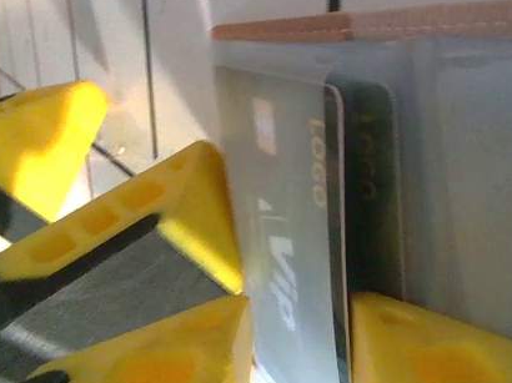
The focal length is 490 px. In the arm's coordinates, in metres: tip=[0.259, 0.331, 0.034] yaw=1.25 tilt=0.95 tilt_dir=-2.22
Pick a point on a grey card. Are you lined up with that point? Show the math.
Grey card: at (286, 245)
Where the gripper would land if it went straight down: (321, 308)
Offset right in the picture ≈ -0.011 m
Offset up in the picture ≈ 0.009 m
Picture right, in the arm's axes = (cos(yaw), sin(yaw)) = (cos(1.25), sin(1.25)) = (0.315, 0.949)
Picture up, in the arm's axes = (-sin(yaw), cos(yaw)) = (-0.949, 0.315)
Move = offset right · picture right + offset up · picture up = -0.011 · (0.315, 0.949) + 0.009 · (-0.949, 0.315) = (-0.012, -0.008) m
Goal = tip + move = (0.259, 0.331) + (-0.012, -0.008) = (0.247, 0.323) m
Distance to move = √((-0.012)² + (-0.008)²) = 0.014 m
Lined up (within 0.02 m)? 0.014 < 0.02, so yes
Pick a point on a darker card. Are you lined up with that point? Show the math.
Darker card: at (375, 195)
Where the gripper would land if it went straight down: (321, 308)
Offset right in the picture ≈ 0.009 m
Offset up in the picture ≈ 0.024 m
Picture right, in the arm's axes = (cos(yaw), sin(yaw)) = (cos(1.25), sin(1.25)) = (0.315, 0.949)
Picture up, in the arm's axes = (-sin(yaw), cos(yaw)) = (-0.949, 0.315)
Move = offset right · picture right + offset up · picture up = 0.009 · (0.315, 0.949) + 0.024 · (-0.949, 0.315) = (-0.020, 0.016) m
Goal = tip + move = (0.259, 0.331) + (-0.020, 0.016) = (0.239, 0.347) m
Distance to move = √((-0.020)² + 0.016²) = 0.026 m
Lined up (within 0.02 m)? 0.026 ≥ 0.02, so no
